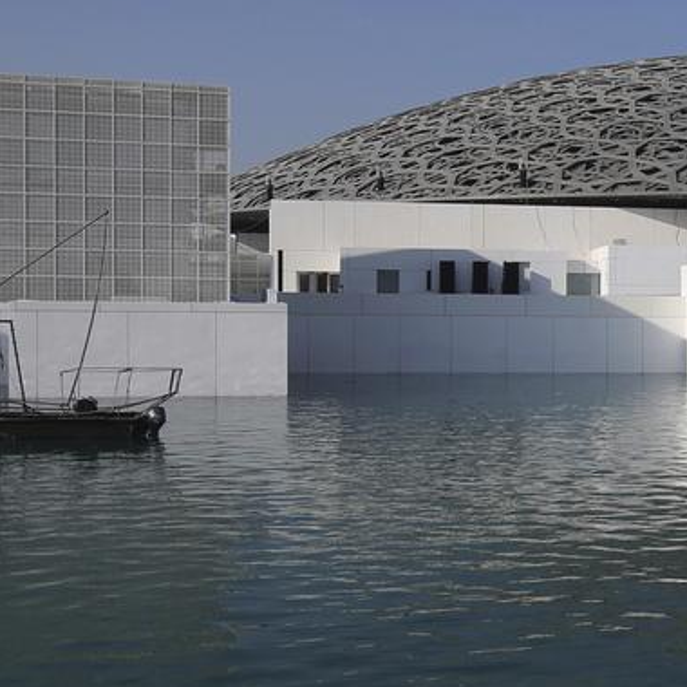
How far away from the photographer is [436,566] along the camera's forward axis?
51.0 ft

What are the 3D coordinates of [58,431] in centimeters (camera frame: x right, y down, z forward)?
(-595, 185, 2986)

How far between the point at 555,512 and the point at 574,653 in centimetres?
802

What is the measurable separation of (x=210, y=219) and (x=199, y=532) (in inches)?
1088

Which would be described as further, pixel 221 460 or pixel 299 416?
pixel 299 416

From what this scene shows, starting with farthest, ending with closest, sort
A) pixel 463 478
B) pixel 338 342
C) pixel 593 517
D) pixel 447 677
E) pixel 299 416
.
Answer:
1. pixel 338 342
2. pixel 299 416
3. pixel 463 478
4. pixel 593 517
5. pixel 447 677

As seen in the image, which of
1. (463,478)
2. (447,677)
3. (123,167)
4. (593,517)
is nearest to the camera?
(447,677)

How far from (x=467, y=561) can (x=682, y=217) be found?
58.5 meters

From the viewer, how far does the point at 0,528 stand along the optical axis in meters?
18.5

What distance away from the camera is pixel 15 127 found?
4461cm

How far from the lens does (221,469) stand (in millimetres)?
25359

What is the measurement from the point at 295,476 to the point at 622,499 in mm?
6029

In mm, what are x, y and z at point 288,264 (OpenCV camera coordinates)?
(-2677, -3834, 69343)

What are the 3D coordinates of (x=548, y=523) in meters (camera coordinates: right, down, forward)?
(2.74, 2.41, 18.62)

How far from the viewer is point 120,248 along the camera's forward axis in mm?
44686

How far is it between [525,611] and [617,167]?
62229mm

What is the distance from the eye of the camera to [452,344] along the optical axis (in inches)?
2434

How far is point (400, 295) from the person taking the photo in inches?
2442

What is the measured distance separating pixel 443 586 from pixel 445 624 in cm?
174

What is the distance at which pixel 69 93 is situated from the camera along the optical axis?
44.7 metres

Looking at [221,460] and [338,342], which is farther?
[338,342]

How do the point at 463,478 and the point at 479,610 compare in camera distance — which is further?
the point at 463,478

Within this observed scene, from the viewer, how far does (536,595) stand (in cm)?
1398
